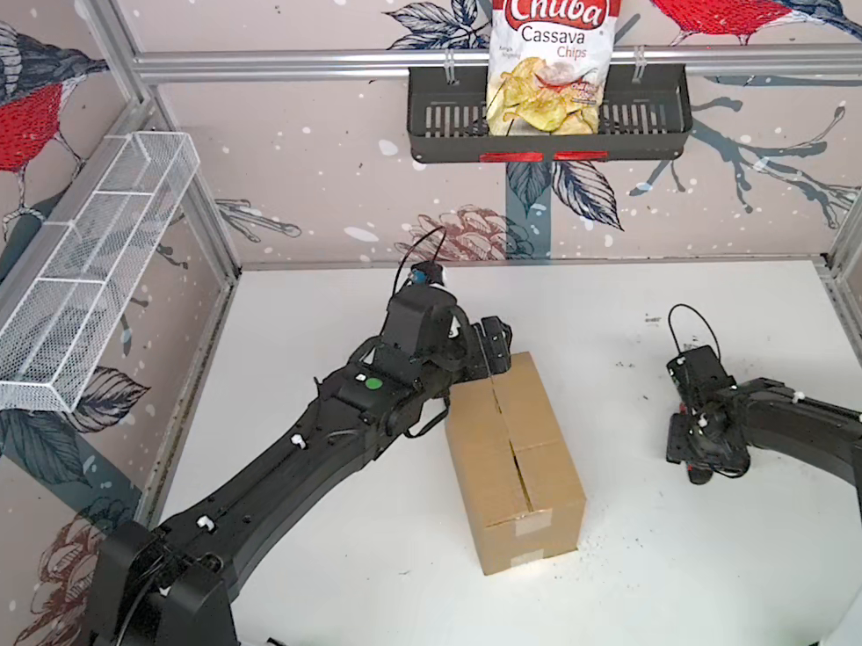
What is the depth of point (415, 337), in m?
0.61
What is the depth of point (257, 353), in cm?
110.7
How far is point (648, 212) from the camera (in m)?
1.21
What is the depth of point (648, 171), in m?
1.15
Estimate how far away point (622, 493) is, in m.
0.94
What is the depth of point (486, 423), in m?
0.84
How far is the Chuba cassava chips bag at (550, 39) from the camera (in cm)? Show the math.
Real size ≈ 16.8 cm
Endpoints: (488, 39), (612, 39)
Size in the image = 612 - 488 = 124 px
Focal length ≈ 640 px
Distance = focal length · real size / size in the image = 640 · 16.8 / 124 = 86.7 cm
